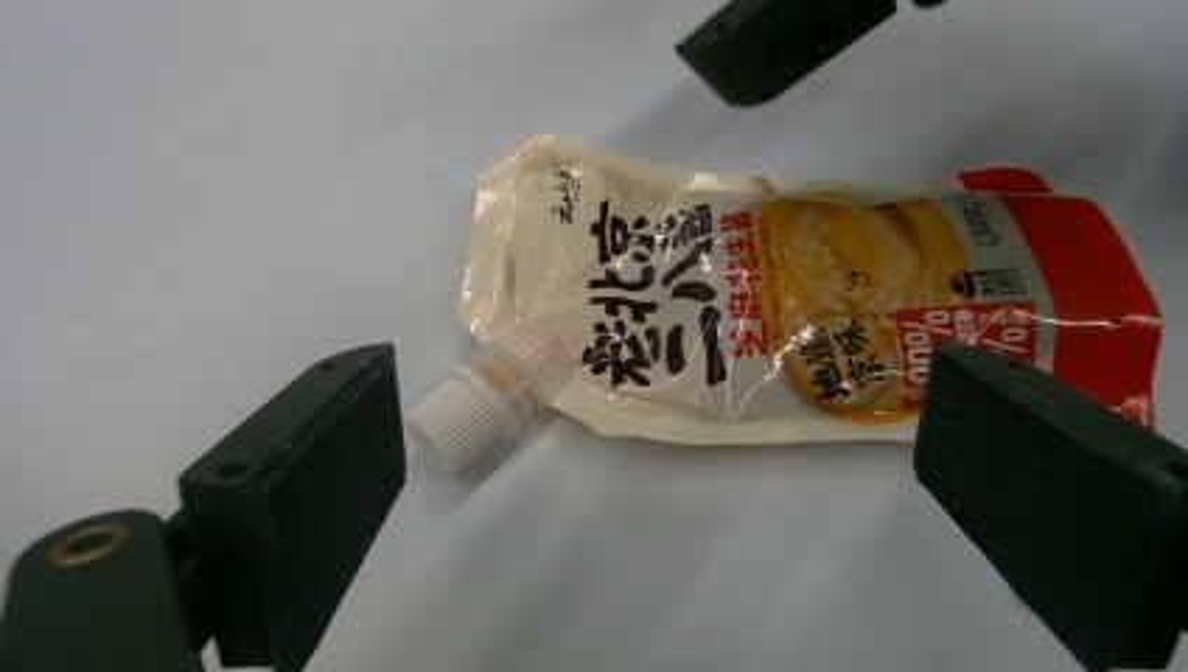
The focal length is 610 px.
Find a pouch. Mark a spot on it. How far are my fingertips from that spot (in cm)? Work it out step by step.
Where the fingertips would meet: pixel (649, 371), depth: about 11.2 cm
Pouch: pixel (783, 317), depth: about 13.9 cm
Forward = object depth - fingertip depth = 13.9 - 11.2 = 2.7 cm
Right of the fingertips: about 3.3 cm
Down from the fingertips: about -1.1 cm
Straight-line distance = sqrt(forward^2 + right^2 + down^2) = sqrt(2.7^2 + 3.3^2 + (-1.1)^2) = 4.4 cm
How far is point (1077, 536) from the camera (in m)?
0.066
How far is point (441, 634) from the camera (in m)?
0.118
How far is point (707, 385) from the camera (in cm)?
13.9
